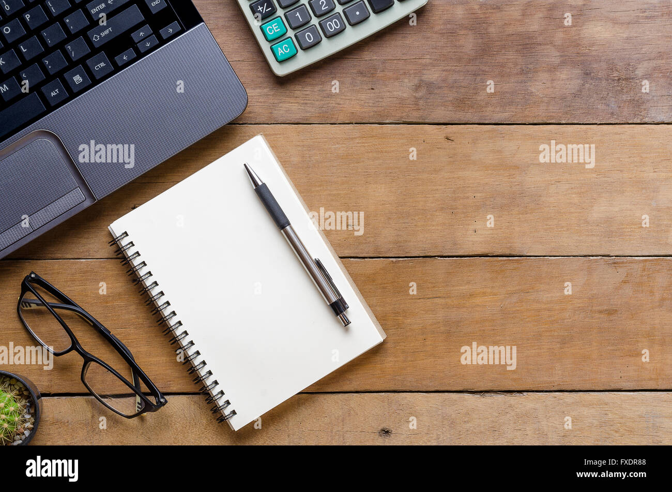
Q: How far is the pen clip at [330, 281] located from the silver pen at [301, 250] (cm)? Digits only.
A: 3.1
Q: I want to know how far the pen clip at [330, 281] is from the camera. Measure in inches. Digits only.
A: 19.0
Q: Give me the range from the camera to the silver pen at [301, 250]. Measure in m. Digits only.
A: 0.481
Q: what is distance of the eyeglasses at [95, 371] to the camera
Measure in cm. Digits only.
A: 49.8
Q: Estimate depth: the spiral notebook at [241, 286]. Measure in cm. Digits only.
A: 48.9
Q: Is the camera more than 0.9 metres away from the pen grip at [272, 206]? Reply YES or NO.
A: NO
